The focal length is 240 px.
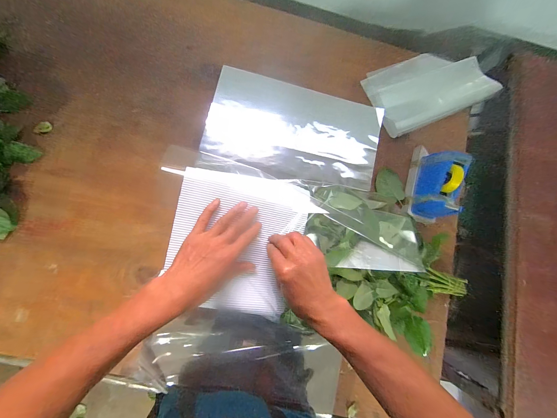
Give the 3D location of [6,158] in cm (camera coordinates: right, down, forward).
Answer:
(-54.1, -10.1, 47.3)

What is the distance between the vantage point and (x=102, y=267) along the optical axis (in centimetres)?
50.4

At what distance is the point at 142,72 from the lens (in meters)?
0.565

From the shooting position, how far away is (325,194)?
1.424 ft

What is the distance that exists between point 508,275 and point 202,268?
0.674 metres

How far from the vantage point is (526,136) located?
0.615m

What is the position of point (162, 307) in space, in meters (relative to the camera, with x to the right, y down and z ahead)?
(-0.138, 0.116, 0.282)

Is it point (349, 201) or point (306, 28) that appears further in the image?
point (306, 28)

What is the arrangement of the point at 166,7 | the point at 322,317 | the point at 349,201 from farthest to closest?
1. the point at 166,7
2. the point at 349,201
3. the point at 322,317

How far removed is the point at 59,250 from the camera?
496 millimetres

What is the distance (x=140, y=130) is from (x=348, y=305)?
1.831 ft

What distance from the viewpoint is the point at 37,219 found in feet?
1.624

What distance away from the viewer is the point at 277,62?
0.610 meters

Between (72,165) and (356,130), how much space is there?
0.658m

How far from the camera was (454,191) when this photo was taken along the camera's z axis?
0.480 m

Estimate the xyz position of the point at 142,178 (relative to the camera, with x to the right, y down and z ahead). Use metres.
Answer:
(-0.301, -0.067, 0.526)

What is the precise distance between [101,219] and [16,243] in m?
0.157

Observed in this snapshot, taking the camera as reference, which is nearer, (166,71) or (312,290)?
(312,290)

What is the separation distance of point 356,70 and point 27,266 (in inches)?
33.53

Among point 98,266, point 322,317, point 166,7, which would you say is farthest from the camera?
point 166,7

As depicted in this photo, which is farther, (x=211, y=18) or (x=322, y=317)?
(x=211, y=18)

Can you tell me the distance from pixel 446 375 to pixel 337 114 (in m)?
0.753

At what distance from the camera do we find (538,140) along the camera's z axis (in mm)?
592
